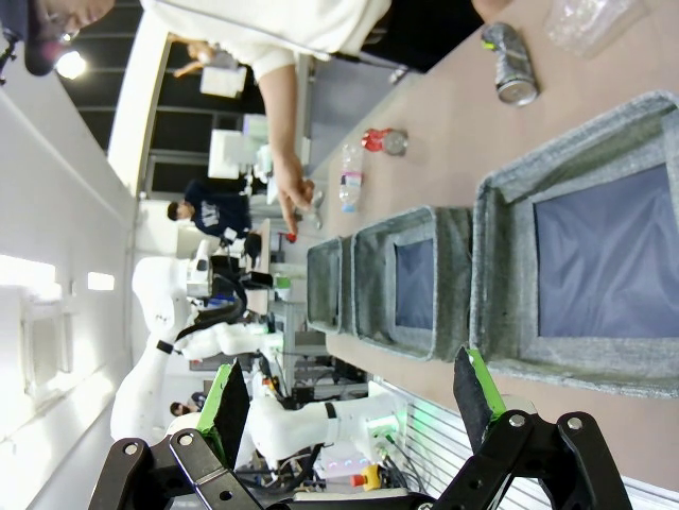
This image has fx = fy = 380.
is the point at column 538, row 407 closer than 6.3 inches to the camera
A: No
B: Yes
A
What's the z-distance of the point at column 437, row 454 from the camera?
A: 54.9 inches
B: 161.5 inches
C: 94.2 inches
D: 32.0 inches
D
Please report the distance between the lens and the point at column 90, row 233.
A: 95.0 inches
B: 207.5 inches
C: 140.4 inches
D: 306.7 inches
C
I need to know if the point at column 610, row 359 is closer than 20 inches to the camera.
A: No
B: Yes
B
